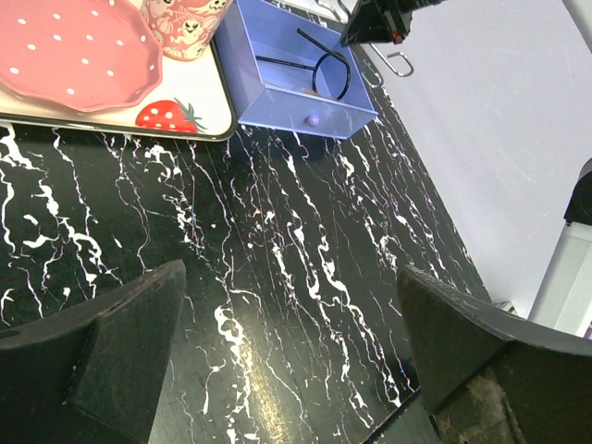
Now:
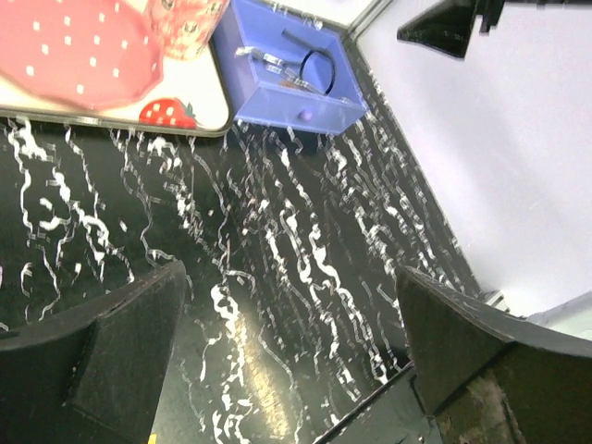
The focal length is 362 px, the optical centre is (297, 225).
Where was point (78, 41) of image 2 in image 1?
[68, 39]
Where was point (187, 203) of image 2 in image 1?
[187, 216]
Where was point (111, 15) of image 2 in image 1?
[105, 11]
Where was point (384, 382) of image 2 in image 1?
[398, 405]
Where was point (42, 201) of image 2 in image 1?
[26, 217]
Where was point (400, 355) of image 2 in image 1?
[413, 375]
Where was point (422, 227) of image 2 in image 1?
[431, 236]
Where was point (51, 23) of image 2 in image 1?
[38, 20]
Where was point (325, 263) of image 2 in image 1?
[333, 278]
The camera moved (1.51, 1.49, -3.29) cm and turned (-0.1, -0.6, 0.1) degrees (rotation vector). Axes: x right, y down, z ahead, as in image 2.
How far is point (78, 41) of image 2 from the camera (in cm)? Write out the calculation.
Match in image 1: (68, 39)
Lens distortion: small
With the camera's turn undone = (68, 39) rotated by (0.1, 0.6, -0.1) degrees = (73, 40)
Parallax in x = 73 - 78 = -5 px, too small to triangulate
Estimated depth ≈ 40.3 cm
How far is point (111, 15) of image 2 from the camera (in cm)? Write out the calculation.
Match in image 1: (105, 11)
Lens distortion: small
With the camera's turn undone = (105, 11) rotated by (0.1, 0.6, -0.1) degrees = (109, 12)
Parallax in y = 12 - 15 = -3 px, too small to triangulate
Estimated depth ≈ 44.3 cm
